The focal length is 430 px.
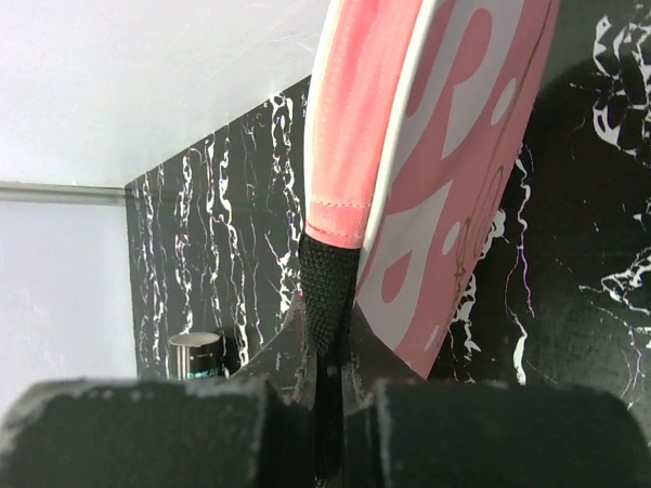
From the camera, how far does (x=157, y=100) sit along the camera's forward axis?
18.94 inches

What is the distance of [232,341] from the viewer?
56.9 cm

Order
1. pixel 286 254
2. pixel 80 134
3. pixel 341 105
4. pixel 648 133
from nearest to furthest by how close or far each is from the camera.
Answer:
pixel 341 105 < pixel 648 133 < pixel 286 254 < pixel 80 134

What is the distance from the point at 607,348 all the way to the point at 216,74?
1.354 feet

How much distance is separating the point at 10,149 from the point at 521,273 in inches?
26.00

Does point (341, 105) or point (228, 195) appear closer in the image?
point (341, 105)

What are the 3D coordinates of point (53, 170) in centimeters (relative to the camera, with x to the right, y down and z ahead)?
(-44.7, -12.1, 70.5)

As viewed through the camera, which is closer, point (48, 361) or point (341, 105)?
point (341, 105)

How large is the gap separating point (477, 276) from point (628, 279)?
9.7 cm

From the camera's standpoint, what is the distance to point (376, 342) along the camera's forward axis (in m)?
0.099

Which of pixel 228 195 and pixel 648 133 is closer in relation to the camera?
pixel 648 133

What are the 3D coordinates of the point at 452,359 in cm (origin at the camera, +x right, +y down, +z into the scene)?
(10.0, 9.2, 33.1)

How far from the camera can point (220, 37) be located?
14.63 inches

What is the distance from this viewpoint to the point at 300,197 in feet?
1.517

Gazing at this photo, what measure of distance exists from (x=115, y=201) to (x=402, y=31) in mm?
889

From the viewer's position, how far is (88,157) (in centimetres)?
65.7

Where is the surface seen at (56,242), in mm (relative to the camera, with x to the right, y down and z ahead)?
(-499, -2, 794)

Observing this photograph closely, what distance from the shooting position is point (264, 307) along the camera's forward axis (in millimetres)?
514

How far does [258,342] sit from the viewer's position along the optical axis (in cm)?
52.5

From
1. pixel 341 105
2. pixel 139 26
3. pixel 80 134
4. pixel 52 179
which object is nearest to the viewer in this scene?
pixel 341 105

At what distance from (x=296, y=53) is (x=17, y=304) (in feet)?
2.218

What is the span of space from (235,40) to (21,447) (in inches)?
15.87

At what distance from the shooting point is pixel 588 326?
0.261 m
